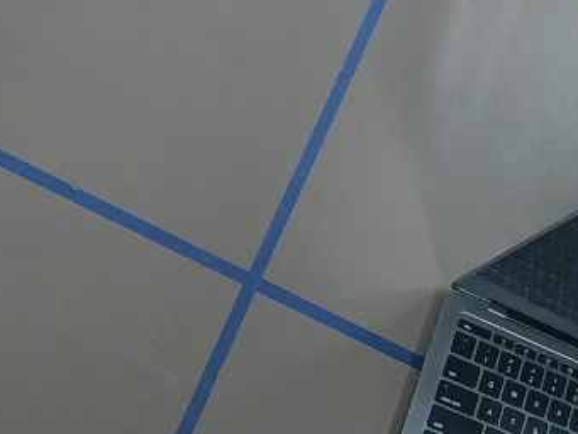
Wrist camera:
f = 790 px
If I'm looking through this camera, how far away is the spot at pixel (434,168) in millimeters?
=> 596 mm from the camera.
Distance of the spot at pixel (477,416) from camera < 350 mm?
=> No
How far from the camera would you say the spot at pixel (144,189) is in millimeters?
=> It's roughly 536 mm from the lens.
